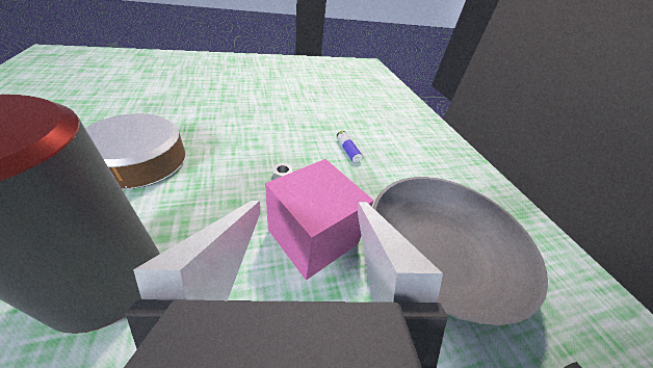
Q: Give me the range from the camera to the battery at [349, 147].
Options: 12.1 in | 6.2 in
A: 12.1 in
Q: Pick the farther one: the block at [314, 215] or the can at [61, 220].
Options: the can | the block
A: the block
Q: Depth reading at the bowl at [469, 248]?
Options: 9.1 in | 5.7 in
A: 9.1 in
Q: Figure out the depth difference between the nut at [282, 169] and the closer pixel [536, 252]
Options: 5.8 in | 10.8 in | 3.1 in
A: 3.1 in
